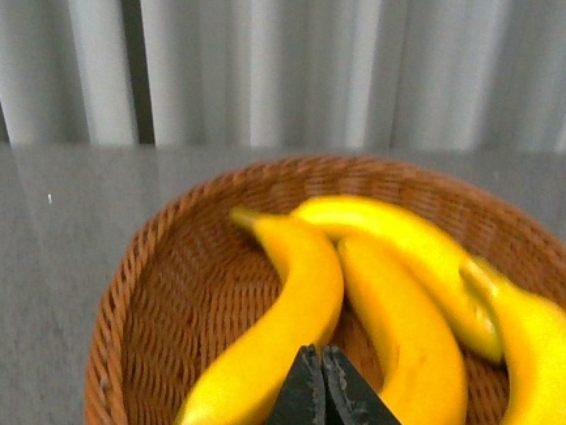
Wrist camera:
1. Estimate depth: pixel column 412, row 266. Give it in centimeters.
34.4 centimeters
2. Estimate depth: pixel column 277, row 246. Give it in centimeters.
34.6 centimeters
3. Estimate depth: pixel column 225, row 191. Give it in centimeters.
37.7 centimeters
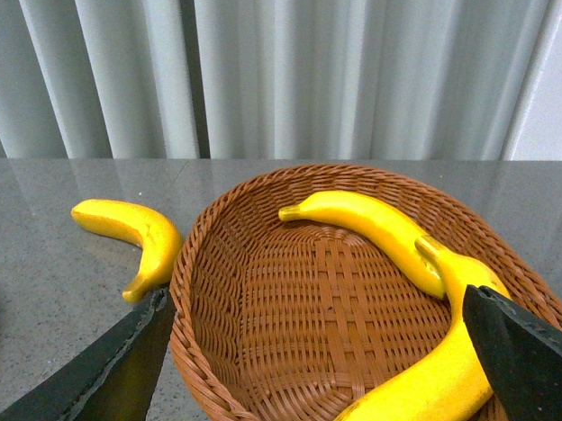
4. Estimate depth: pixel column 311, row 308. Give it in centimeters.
29.7 centimeters
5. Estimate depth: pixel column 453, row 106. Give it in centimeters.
62.2 centimeters
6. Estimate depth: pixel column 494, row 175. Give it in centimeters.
57.9 centimeters
